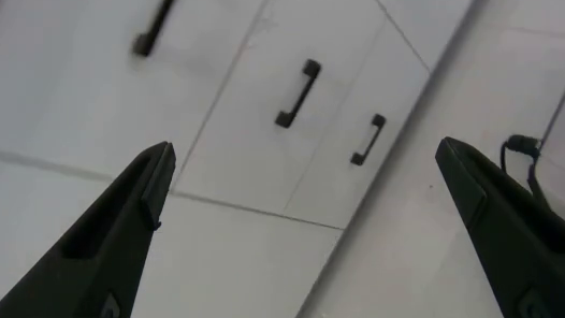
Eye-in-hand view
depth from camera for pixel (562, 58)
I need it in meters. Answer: Roughly 0.706 m from the viewpoint.
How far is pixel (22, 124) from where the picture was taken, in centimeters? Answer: Maybe 32.8 cm.
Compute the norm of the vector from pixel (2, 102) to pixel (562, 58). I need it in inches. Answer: Straight line: 35.7 in.
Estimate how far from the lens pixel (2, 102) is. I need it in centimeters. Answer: About 31.4 cm.
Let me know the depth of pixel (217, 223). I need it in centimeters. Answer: Somewhere near 51.4 cm.
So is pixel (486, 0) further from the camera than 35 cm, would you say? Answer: yes
